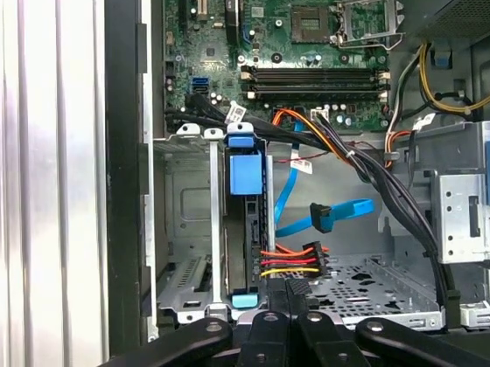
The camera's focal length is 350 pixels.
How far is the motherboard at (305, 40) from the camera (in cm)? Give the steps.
Actual size: about 23.9 cm
Edge pixels: (164, 40), (388, 40)
Apparent size = 388 - 164 = 224 px
Distance = focal length * actual size / apparent size = 350 * 23.9 / 224 = 37.3 cm
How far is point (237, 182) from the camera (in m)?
0.231
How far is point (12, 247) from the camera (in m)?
0.369
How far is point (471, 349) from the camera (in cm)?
22.4
